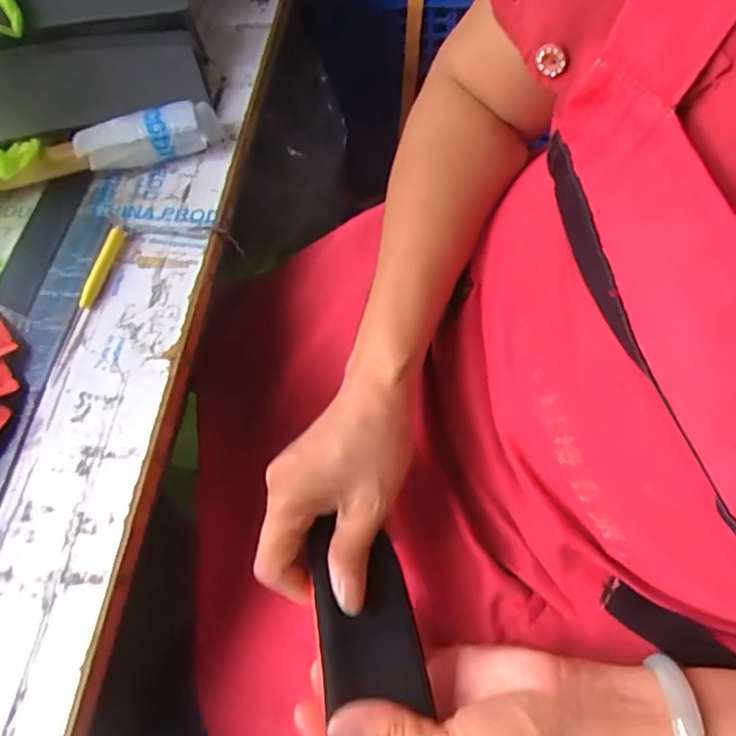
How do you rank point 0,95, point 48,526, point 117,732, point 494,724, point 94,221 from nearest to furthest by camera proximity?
point 494,724, point 48,526, point 94,221, point 0,95, point 117,732

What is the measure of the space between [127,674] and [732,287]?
780 mm

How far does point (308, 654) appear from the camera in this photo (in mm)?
351

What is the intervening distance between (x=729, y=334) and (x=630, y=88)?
9.3 centimetres

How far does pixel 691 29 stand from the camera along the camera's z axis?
169mm

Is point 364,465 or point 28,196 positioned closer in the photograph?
point 364,465

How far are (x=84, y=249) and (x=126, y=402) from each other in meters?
0.148

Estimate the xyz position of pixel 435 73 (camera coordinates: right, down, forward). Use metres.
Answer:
(0.044, -0.192, 0.346)

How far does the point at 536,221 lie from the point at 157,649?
70.7cm

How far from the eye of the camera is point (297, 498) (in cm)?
27.7

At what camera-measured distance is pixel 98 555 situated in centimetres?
33.1

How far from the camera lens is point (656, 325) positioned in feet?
0.632

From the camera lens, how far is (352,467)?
281 millimetres

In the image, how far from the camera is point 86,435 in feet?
1.203

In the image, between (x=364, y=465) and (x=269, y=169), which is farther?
(x=269, y=169)

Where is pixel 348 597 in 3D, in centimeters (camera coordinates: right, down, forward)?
(-1.0, 12.1, 27.9)

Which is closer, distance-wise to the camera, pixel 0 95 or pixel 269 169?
pixel 0 95

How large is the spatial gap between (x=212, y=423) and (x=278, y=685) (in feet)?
0.895

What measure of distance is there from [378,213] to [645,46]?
1.074 ft

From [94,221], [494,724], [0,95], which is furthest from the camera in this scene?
[0,95]

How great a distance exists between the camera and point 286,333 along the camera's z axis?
0.509 m

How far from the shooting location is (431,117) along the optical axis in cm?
34.5

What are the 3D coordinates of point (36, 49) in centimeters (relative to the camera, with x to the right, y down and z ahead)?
(-29.0, -27.9, 46.6)
